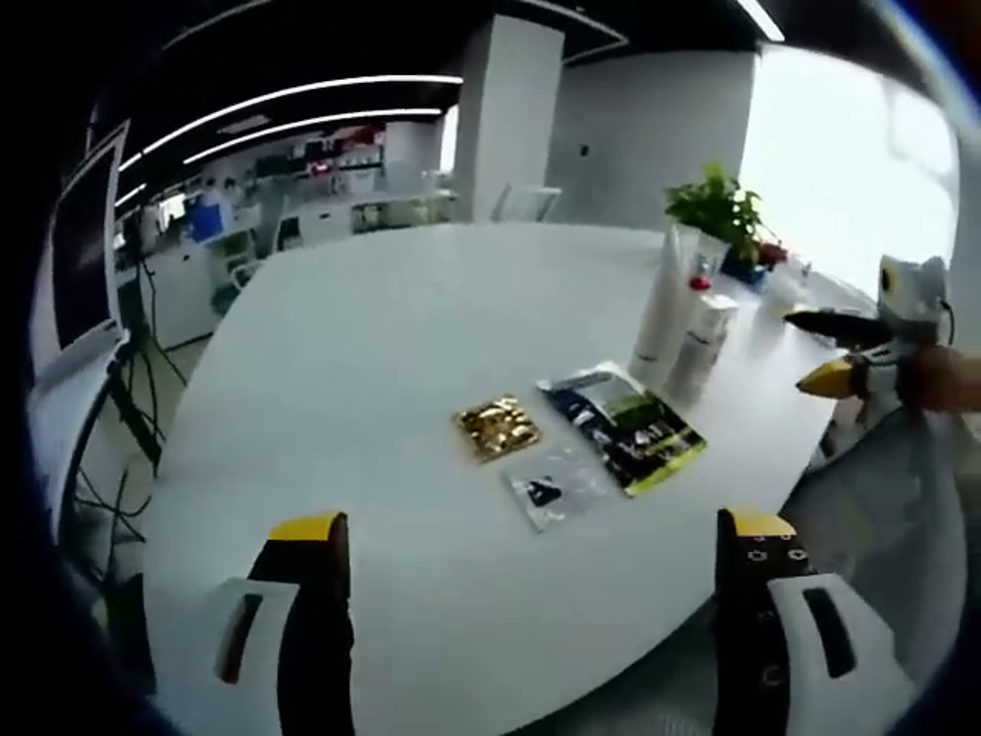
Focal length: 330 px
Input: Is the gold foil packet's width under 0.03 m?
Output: no
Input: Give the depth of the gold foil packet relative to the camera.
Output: 0.297 m
